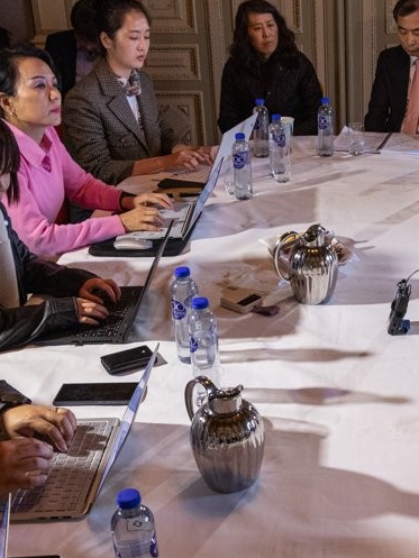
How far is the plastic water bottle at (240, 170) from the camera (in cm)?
278.5
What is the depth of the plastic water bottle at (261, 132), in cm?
333.4
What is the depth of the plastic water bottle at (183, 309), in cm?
176.8
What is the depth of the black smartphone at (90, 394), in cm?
156.5
